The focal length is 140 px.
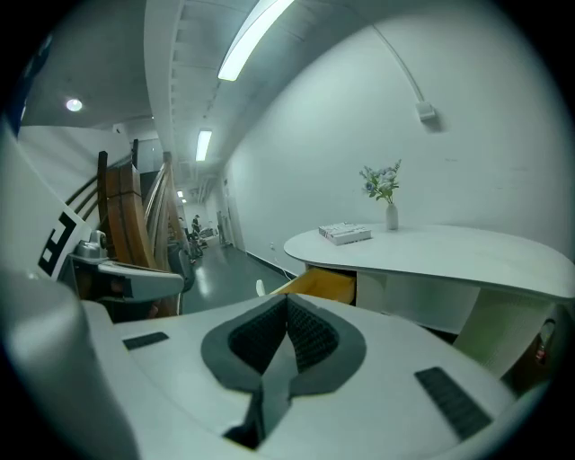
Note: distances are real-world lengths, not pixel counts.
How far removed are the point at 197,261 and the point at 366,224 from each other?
3.428 m

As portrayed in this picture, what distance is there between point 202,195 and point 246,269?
3.155 metres

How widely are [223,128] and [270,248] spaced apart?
231.8cm

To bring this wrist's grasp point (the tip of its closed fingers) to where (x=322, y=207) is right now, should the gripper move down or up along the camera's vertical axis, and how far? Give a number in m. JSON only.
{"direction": "up", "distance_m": 0.226}

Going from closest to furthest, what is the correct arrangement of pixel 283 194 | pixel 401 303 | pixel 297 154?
pixel 401 303 < pixel 297 154 < pixel 283 194

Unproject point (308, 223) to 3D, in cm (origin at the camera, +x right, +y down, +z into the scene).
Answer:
(19.1, -4.8, 123.6)

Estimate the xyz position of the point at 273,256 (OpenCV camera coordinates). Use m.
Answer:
(-0.204, 0.402, 1.919)

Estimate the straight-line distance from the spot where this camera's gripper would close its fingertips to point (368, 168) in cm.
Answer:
71.1

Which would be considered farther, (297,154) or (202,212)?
(202,212)

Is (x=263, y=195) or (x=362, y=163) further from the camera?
(x=263, y=195)

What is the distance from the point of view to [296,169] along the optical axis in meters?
1.203

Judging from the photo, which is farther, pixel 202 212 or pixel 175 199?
pixel 202 212

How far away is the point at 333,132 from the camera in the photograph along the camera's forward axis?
2.718ft

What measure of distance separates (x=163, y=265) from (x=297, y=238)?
146.4cm

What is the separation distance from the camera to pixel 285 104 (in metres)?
1.091

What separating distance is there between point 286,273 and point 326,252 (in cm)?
136.8

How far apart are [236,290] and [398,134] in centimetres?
210.5

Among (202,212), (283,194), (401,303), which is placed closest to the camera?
(401,303)

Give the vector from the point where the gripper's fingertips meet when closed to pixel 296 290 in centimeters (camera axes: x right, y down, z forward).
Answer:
(4.6, 21.6, 45.0)

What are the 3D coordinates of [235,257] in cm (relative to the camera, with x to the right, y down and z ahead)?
(-114.7, 63.9, 285.9)

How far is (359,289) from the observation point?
0.447 m

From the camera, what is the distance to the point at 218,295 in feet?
4.938

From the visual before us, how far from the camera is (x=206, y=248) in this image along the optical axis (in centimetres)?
394.4

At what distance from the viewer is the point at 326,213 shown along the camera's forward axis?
3.470 ft

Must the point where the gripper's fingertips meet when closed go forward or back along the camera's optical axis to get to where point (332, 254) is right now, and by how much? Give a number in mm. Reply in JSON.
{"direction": "forward", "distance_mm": 330}

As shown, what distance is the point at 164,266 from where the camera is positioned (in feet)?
3.752

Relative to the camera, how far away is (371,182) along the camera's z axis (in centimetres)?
51.3
